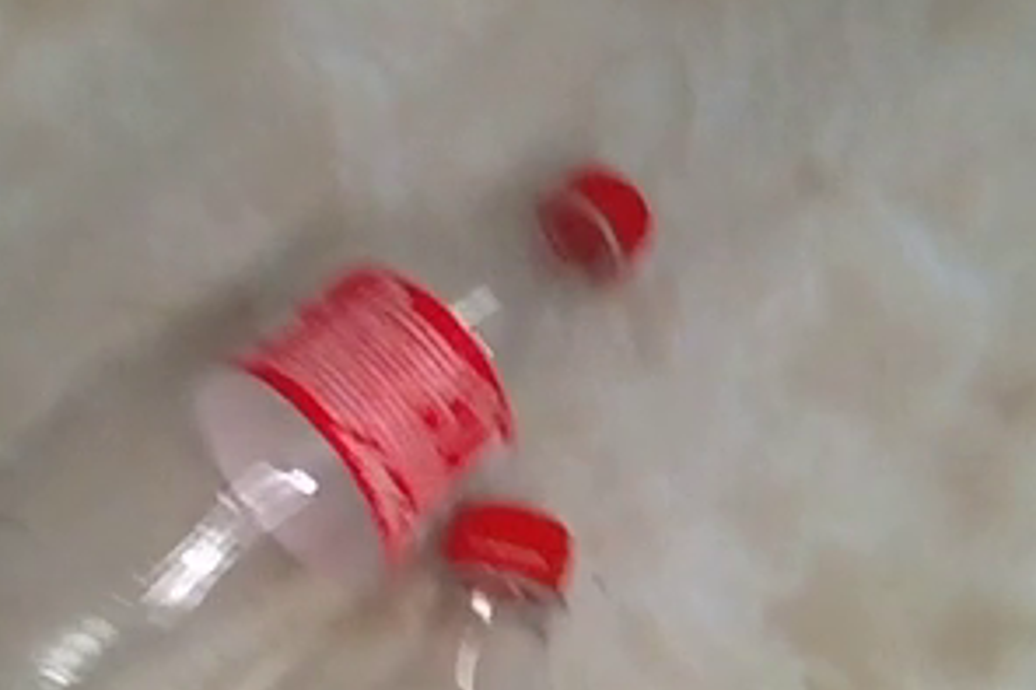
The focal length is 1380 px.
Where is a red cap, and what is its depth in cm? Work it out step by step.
Pixel: (593, 211)
Edge pixels: (559, 183), (633, 257)
Span in pixels = sqrt((633 - 559)^2 + (257 - 183)^2) = 105 px
Real span ≈ 2.8 cm
Distance = focal length * real span / span in pixels = 1380 * 2.8 / 105 = 36.8 cm
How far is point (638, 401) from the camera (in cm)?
37.5
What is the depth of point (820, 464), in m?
0.366
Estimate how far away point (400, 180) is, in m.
0.405
